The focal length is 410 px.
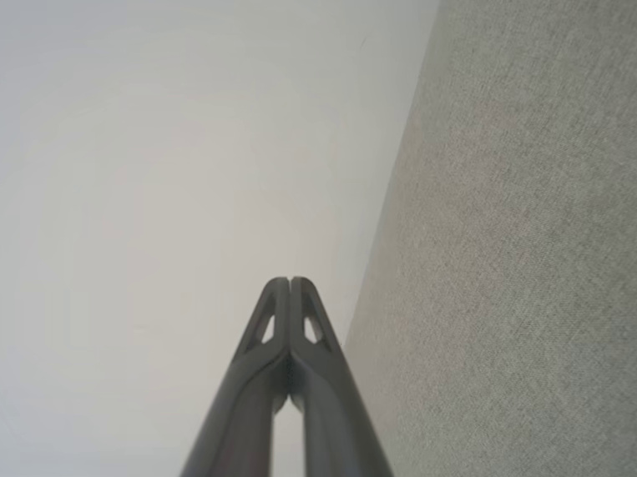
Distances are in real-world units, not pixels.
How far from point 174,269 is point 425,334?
15.40 inches

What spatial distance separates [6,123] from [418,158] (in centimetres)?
45.1

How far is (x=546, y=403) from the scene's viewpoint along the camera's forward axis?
0.180 meters

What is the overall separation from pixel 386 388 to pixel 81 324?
46.1cm

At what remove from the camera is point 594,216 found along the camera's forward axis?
159 mm

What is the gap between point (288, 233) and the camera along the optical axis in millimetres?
567

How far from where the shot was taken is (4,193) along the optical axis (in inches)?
18.38

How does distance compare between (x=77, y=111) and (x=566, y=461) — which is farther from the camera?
(x=77, y=111)

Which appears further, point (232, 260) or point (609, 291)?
point (232, 260)

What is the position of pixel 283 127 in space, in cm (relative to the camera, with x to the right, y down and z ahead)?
(-4.4, -13.6, 49.8)

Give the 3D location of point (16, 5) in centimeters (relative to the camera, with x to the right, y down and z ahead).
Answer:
(-31.0, -24.0, 38.0)

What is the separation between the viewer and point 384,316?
0.362 metres

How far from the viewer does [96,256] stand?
1.749 ft

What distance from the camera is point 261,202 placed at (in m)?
0.539

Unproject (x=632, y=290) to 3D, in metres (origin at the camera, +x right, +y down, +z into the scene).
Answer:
(0.104, 0.017, 0.145)

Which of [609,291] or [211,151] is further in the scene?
[211,151]

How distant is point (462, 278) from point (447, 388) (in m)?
0.067

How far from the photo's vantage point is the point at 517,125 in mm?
204

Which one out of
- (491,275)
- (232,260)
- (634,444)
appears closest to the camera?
(634,444)

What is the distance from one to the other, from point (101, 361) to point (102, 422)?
13.4 centimetres

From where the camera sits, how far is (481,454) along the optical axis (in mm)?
220

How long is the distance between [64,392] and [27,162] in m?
0.379

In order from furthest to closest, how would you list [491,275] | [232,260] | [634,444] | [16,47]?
[232,260]
[16,47]
[491,275]
[634,444]
